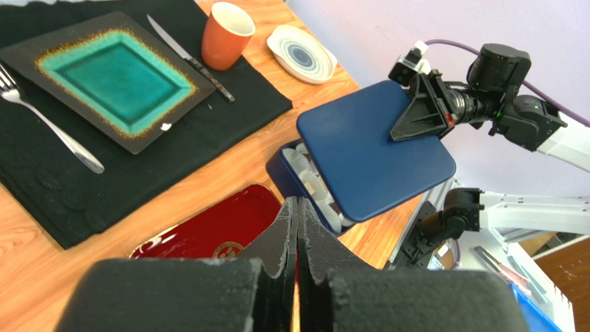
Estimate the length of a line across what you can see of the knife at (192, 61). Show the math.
Real span ~ 22.3 cm
Edge pixels: (148, 21), (234, 100)
Span in pixels = sqrt((234 - 148)**2 + (100 - 21)**2) = 117 px
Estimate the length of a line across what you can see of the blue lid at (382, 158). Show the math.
Real span ~ 17.7 cm
Edge pixels: (349, 94), (404, 201)
Span in pixels = sqrt((404 - 349)**2 + (201 - 94)**2) = 120 px
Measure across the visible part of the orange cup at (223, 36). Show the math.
Real span ~ 7.8 cm
Edge pixels: (204, 30), (246, 44)
Span in pixels = sqrt((246 - 204)**2 + (44 - 30)**2) = 44 px
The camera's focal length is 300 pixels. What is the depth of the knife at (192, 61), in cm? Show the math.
Depth = focal length * real span / span in pixels = 300 * 22.3 / 117 = 57.2 cm
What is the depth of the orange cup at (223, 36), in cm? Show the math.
Depth = focal length * real span / span in pixels = 300 * 7.8 / 44 = 53.2 cm
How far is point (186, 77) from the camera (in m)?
0.528
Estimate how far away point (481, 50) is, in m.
0.437
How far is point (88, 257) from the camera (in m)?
0.345
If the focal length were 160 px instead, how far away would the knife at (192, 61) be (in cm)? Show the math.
Depth = focal length * real span / span in pixels = 160 * 22.3 / 117 = 30.5 cm
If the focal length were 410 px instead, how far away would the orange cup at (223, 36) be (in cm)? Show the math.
Depth = focal length * real span / span in pixels = 410 * 7.8 / 44 = 72.7 cm
